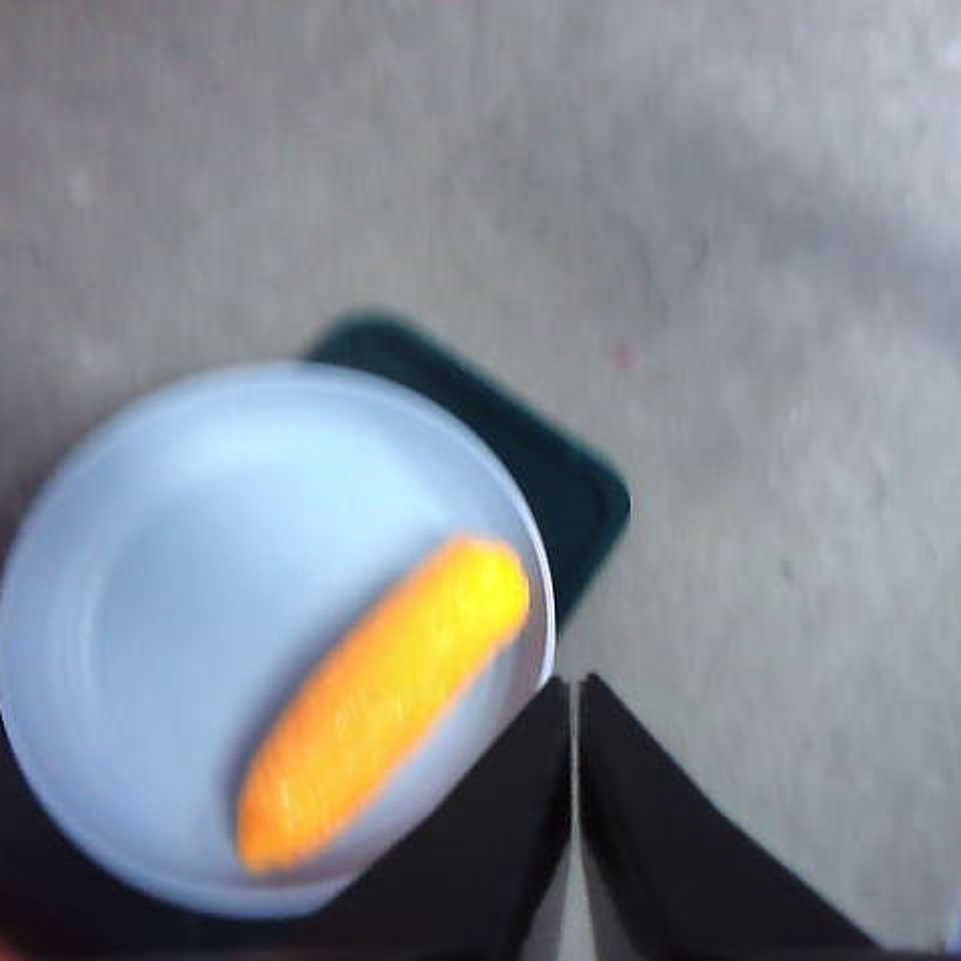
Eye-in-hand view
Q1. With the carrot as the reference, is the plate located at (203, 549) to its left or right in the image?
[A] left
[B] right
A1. A

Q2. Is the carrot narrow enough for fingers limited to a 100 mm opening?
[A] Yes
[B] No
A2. A

